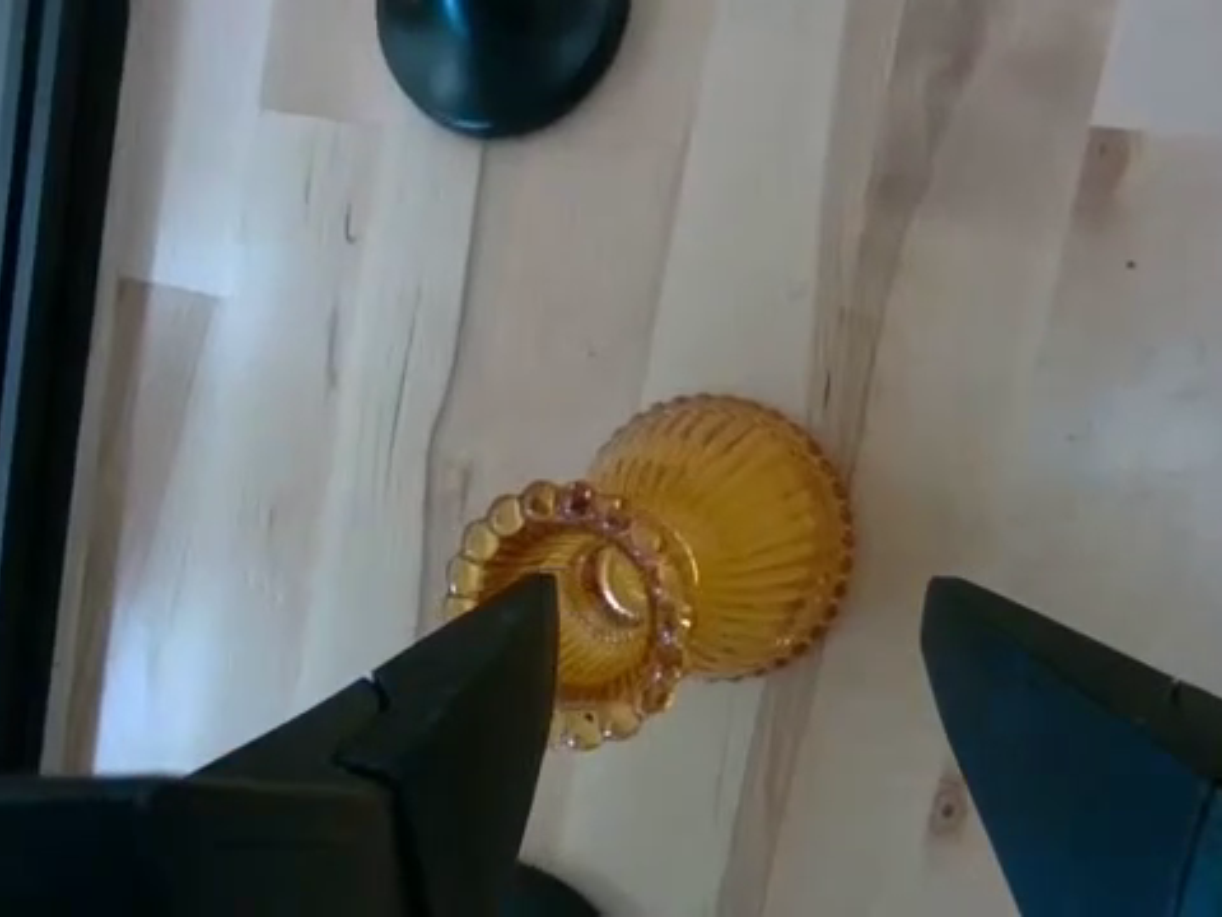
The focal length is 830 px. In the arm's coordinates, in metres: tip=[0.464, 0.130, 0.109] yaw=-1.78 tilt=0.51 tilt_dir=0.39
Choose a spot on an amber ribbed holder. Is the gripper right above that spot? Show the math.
Amber ribbed holder: at (721, 610)
Where the gripper would land: (818, 574)
Offset right in the image ≈ -0.016 m
Offset up in the image ≈ -0.005 m
Image right, in the arm's axes = (cos(yaw), sin(yaw)) = (cos(-1.78), sin(-1.78)) = (-0.208, -0.978)
Image up, in the arm's axes = (-sin(yaw), cos(yaw)) = (0.978, -0.208)
Move = offset right × image right + offset up × image up = -0.016 × (-0.208, -0.978) + (-0.005) × (0.978, -0.208) = (-0.002, 0.017) m
Target = tip + move = (0.464, 0.130) + (-0.002, 0.017) = (0.462, 0.147) m
Length of the move = √((-0.002)² + 0.017²) = 0.017 m
Lined up (within 0.02 m)? 0.017 < 0.02, so yes
